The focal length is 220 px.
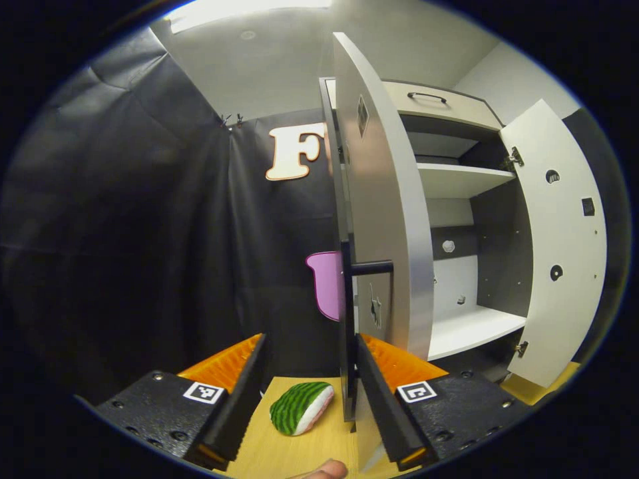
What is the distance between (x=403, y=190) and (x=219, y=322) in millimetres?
745

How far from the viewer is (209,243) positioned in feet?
2.159

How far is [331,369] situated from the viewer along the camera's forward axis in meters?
0.729

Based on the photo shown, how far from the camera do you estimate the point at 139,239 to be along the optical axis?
37.6 centimetres

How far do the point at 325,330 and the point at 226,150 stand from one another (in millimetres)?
928

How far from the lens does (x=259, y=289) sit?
751mm

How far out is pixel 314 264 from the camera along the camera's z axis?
0.744 m

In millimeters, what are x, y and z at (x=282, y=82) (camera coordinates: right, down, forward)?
(-267, -1368, 1188)

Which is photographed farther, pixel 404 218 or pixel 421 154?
pixel 421 154

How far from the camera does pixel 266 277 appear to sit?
753mm

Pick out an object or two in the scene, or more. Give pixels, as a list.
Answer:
- toy watermelon slice [299, 408]

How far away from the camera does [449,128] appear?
434mm

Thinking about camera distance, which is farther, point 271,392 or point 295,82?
point 295,82

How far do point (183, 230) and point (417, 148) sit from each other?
80.4 cm

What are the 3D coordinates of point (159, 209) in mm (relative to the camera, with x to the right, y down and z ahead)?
(-425, -94, 446)

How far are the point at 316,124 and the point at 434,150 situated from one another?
1.666 feet

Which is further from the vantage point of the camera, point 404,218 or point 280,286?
point 280,286

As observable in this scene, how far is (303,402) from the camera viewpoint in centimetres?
41.7
